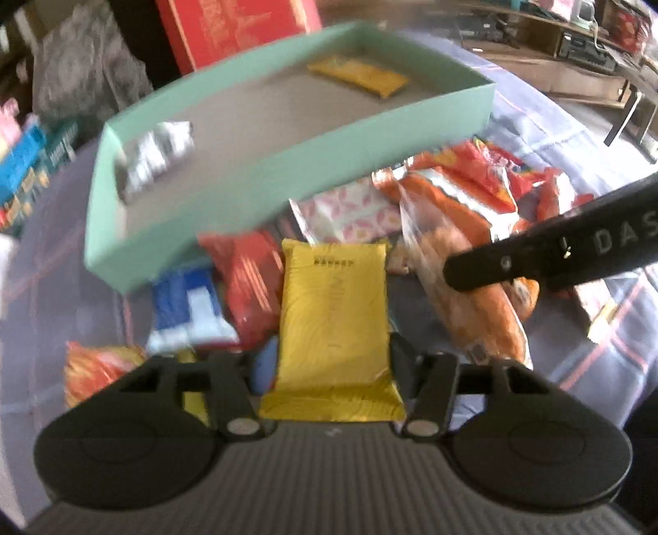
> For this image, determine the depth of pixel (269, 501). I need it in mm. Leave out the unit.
39
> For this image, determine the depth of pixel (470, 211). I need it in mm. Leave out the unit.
185
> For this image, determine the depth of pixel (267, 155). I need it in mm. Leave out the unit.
269
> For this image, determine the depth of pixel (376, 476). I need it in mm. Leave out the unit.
45
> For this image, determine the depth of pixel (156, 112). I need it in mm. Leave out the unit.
305
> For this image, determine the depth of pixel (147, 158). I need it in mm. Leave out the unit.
257
